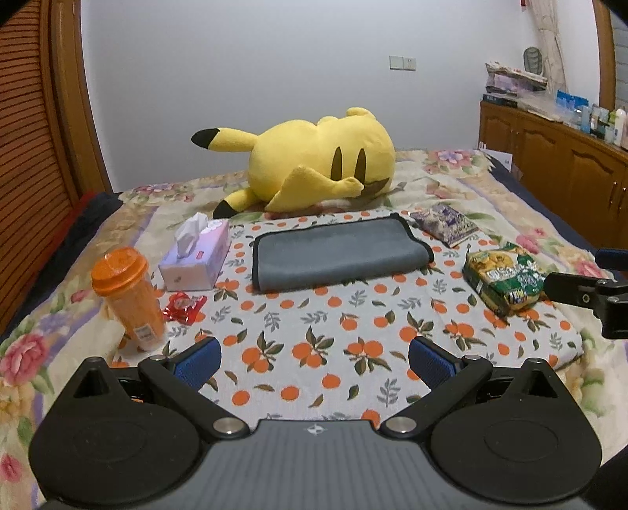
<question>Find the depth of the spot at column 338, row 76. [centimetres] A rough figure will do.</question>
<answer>About 143 cm</answer>
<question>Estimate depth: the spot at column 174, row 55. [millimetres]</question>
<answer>About 1207 mm</answer>
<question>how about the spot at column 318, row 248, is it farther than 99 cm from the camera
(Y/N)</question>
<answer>N</answer>
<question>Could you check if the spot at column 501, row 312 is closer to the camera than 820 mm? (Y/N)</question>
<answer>Y</answer>
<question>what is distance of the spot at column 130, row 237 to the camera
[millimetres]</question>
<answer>About 644 mm</answer>
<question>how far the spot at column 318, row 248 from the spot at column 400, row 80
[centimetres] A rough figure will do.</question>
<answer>About 155 cm</answer>
